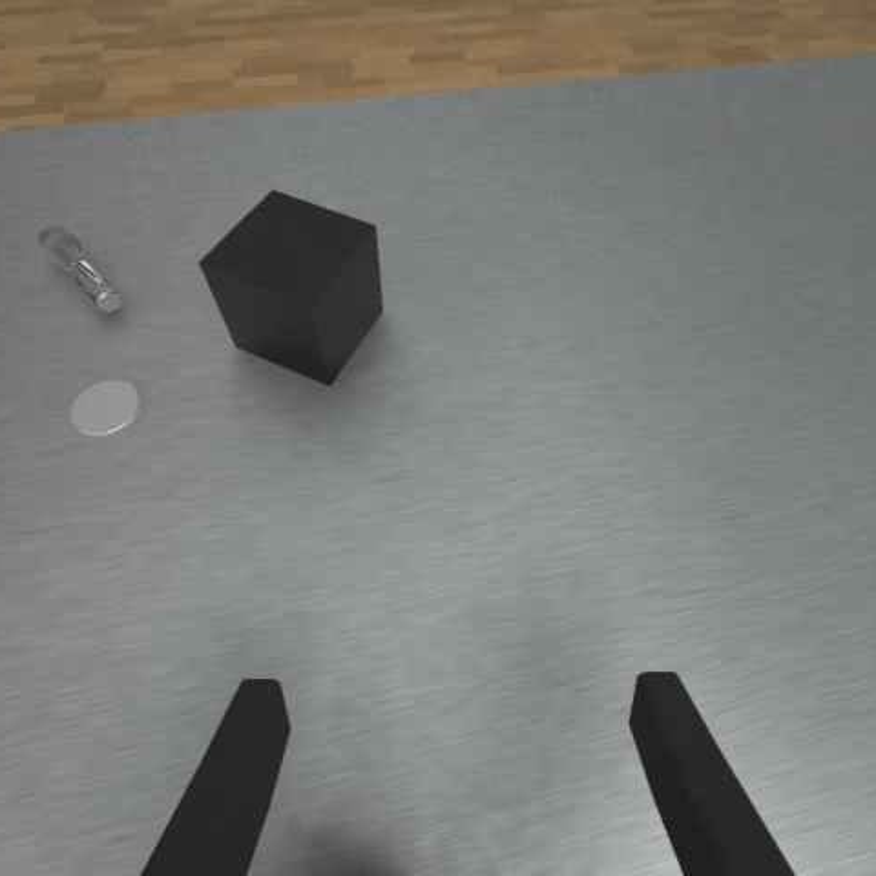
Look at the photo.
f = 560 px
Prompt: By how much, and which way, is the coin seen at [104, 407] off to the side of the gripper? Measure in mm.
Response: left 137

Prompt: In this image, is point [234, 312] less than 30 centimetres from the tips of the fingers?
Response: Yep.

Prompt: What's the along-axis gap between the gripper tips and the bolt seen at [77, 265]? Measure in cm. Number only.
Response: 16.0

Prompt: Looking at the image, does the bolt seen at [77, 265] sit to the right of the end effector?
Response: Nope.

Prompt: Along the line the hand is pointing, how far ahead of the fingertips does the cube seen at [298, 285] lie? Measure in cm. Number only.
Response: 10.7

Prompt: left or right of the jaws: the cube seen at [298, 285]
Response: left

